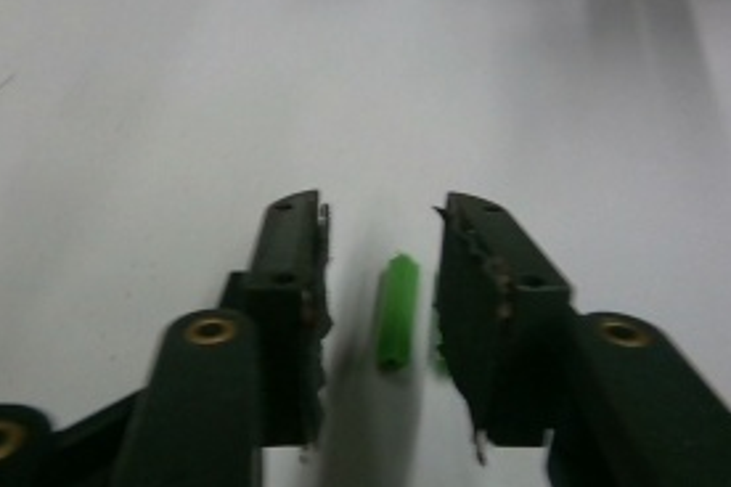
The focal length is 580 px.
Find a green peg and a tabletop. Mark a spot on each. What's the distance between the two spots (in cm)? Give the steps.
Green peg: at (395, 310), depth ≈ 12.2 cm
Tabletop: at (99, 104), depth ≈ 14.9 cm
Gap across the image ≈ 8.9 cm
Depth gap = 14.9 - 12.2 = 2.7 cm
Total distance = √(gap across the image² + depth gap²) = √(8.9² + 2.7²) = 9.3 cm
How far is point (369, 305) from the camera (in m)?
0.125
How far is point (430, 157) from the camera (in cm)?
15.2
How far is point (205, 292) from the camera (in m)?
0.122
